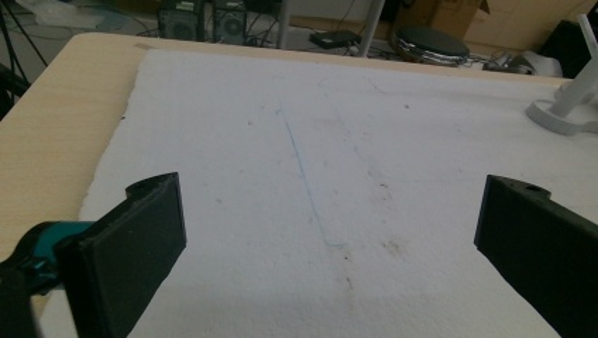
pixel (158, 233) distance from viewpoint: 2.9 in.
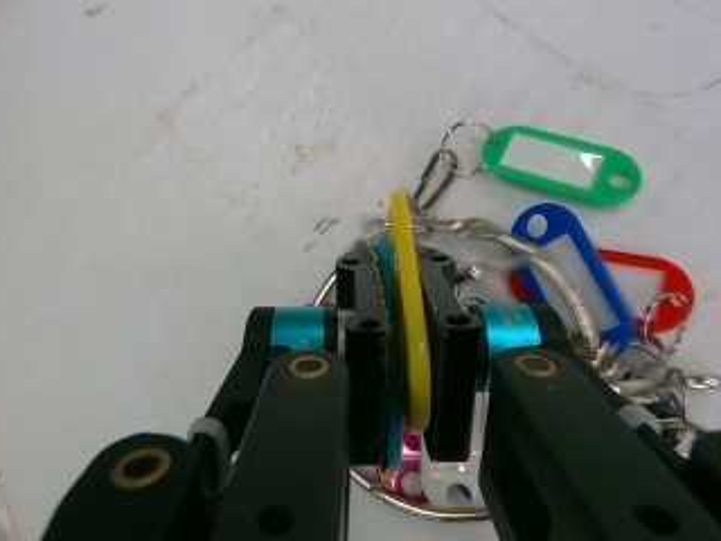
the yellow tag seen at (411, 305) distance from viewpoint: 3.6 in.
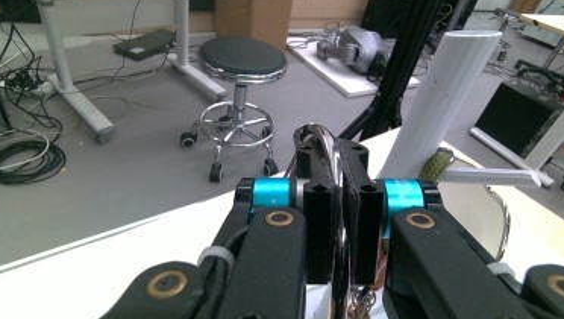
pixel (354, 41) distance from viewpoint: 85.2 in.
